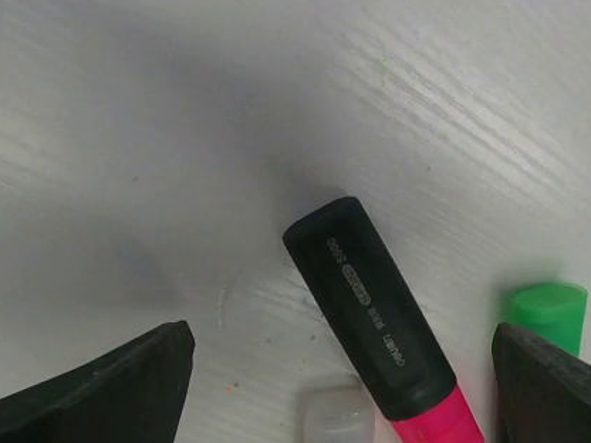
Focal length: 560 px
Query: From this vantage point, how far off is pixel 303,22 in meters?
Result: 0.140 meters
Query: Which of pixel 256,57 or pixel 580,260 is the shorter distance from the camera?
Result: Pixel 256,57
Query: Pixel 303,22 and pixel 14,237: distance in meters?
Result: 0.090 meters
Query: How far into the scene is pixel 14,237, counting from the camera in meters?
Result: 0.149 meters
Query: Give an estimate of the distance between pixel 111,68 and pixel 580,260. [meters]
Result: 0.151 meters
